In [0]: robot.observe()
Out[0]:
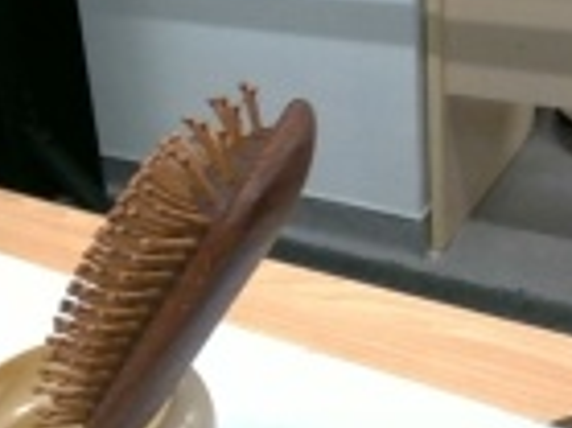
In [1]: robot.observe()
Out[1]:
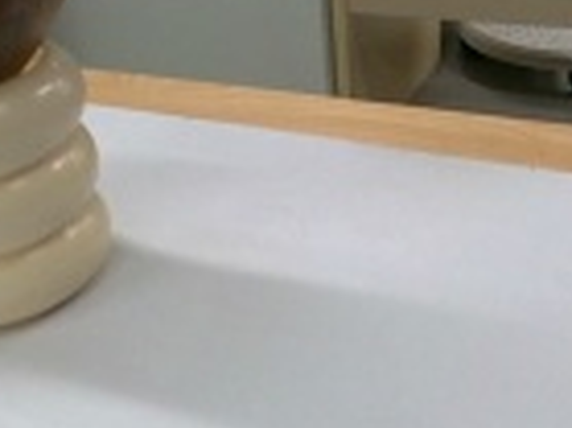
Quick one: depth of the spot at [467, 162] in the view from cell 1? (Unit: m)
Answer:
0.45
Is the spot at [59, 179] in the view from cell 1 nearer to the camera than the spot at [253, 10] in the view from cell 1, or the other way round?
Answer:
spot at [59, 179] in the view from cell 1
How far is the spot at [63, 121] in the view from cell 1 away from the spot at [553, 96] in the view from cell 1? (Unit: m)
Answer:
1.75
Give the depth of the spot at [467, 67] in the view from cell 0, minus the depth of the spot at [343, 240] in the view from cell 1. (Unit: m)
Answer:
1.11
